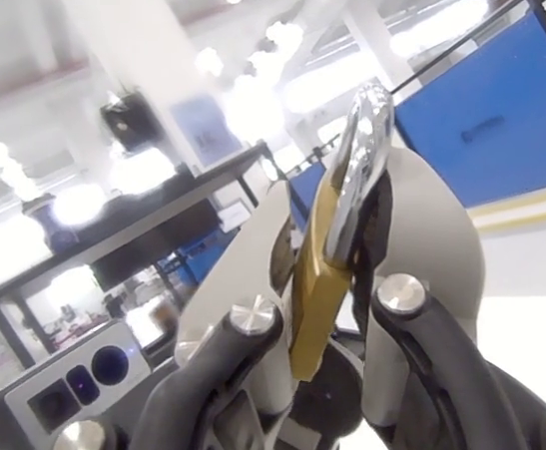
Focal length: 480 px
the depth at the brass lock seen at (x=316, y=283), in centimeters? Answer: 11.0
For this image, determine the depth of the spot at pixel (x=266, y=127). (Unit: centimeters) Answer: 532.7
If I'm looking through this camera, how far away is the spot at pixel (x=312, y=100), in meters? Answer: 5.550
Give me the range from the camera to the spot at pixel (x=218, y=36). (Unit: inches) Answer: 195.8
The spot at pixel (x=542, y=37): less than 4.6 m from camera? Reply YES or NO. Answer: YES
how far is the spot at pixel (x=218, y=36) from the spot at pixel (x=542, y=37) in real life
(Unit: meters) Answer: 3.477
